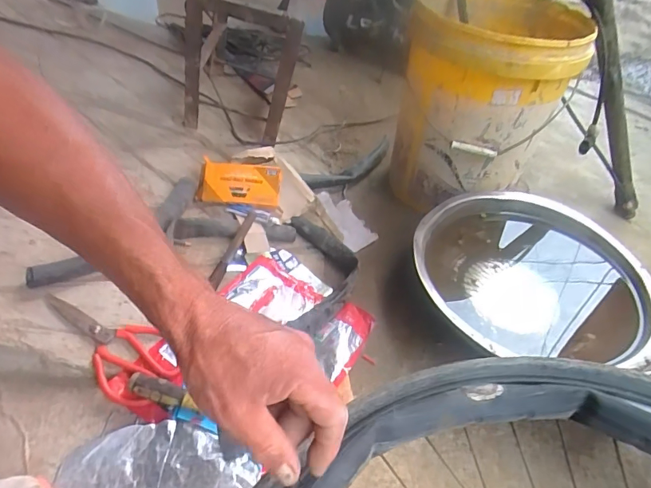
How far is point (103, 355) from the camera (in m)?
0.58
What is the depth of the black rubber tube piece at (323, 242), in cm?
81.8
